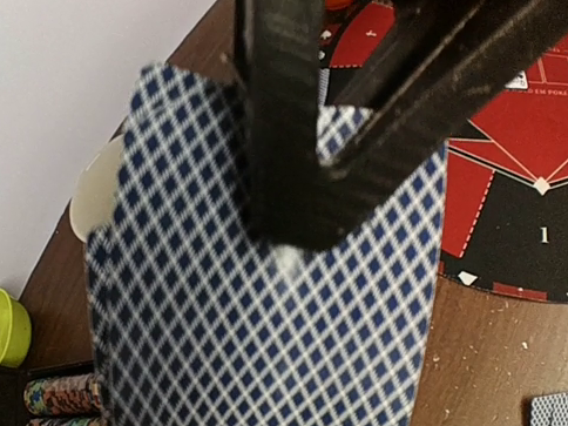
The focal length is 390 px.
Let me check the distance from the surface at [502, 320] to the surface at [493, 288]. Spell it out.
twenty-six millimetres
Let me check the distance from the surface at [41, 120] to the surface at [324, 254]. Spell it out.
five hundred six millimetres
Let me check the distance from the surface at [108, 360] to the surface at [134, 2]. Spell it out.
five hundred eighty millimetres
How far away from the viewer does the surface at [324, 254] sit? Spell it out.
sixty-two millimetres
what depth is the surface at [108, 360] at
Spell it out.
fifty-three millimetres
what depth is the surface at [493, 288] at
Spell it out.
two hundred sixty-eight millimetres
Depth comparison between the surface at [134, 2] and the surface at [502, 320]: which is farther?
the surface at [134, 2]
